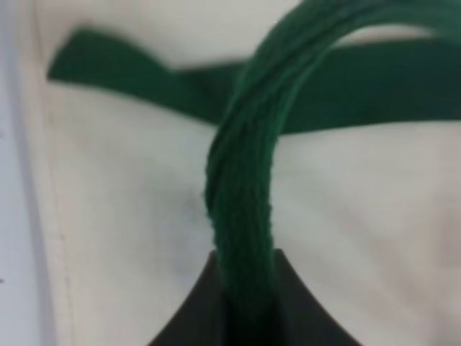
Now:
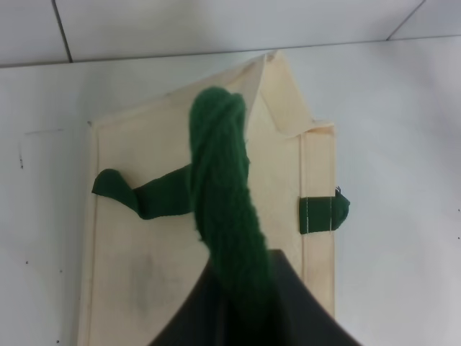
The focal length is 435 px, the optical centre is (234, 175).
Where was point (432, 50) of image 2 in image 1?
out of view
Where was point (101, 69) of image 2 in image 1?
out of view
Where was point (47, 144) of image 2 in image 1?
out of view
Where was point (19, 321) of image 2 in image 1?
[2, 234]
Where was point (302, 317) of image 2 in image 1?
on the gripper
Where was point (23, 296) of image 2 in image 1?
[6, 199]
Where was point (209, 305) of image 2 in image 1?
on the gripper
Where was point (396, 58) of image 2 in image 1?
out of view
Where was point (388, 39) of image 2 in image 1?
out of view
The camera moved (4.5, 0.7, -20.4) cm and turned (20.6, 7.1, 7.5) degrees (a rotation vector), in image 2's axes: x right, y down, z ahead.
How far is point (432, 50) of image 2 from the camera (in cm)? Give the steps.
Match in image 1: out of view, so can't triangulate
Estimated depth ≈ 58.7 cm
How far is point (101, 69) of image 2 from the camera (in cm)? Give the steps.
Match in image 1: out of view, so can't triangulate
Estimated depth ≈ 49.1 cm
